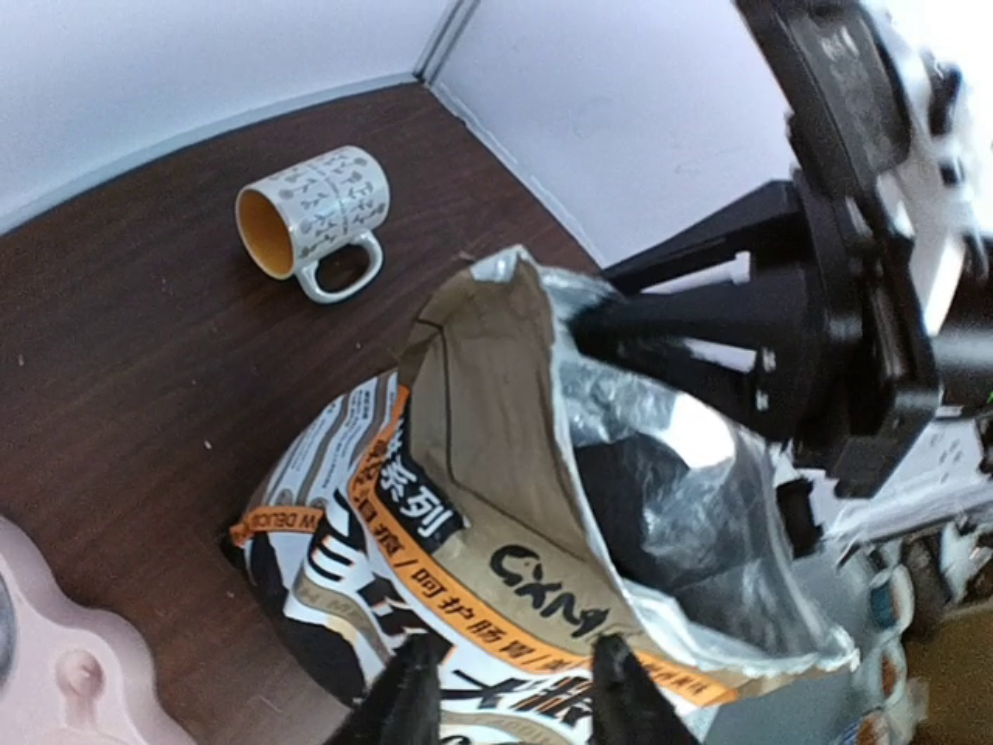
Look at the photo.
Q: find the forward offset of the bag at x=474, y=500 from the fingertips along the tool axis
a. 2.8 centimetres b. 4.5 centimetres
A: b
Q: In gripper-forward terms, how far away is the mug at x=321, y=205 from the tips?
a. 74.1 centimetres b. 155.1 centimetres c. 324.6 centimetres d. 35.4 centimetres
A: d
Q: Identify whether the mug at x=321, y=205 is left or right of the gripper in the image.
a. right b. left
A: b
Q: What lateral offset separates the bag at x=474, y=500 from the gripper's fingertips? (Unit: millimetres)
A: left 11 millimetres
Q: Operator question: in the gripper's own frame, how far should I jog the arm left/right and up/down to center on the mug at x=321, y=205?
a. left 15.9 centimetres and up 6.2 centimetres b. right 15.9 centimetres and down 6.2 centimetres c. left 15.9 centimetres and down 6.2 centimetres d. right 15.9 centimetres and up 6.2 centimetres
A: a
